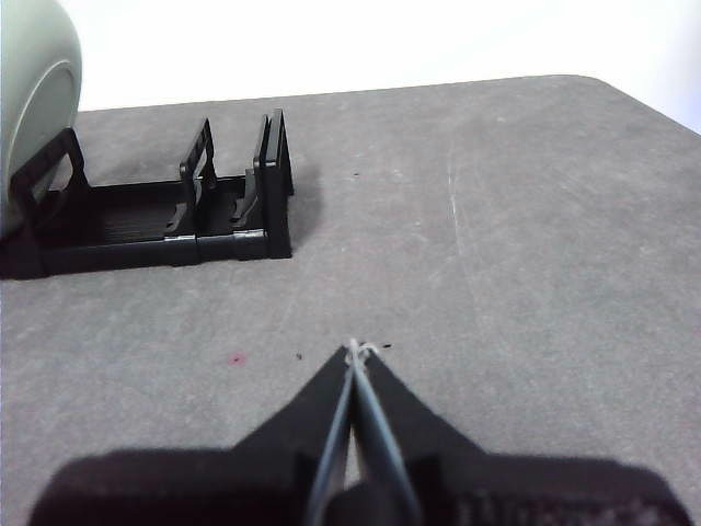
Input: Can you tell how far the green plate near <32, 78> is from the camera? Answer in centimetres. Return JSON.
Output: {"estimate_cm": 31.2}
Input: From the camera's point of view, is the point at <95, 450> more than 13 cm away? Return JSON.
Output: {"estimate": true}
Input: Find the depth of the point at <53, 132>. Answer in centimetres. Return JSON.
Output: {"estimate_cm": 38.1}
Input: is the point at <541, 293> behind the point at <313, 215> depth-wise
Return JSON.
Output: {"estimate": false}
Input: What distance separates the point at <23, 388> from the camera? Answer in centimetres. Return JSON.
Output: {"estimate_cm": 27.8}
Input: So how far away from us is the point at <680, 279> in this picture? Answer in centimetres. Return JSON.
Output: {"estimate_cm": 33.2}
